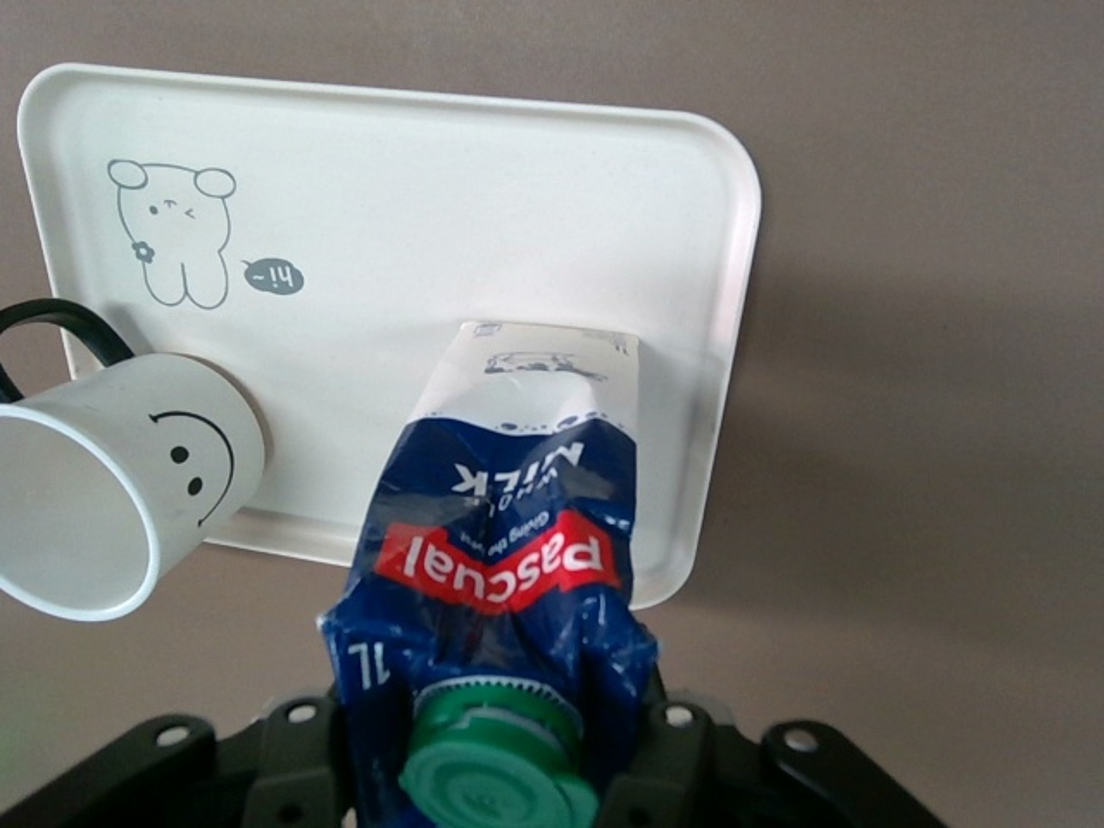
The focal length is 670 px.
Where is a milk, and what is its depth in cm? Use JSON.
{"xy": [499, 518], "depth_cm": 14.0}
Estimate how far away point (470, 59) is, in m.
0.252
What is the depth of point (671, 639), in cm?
33.7
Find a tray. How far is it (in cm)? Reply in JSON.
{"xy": [433, 207], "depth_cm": 27.4}
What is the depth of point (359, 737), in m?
0.113
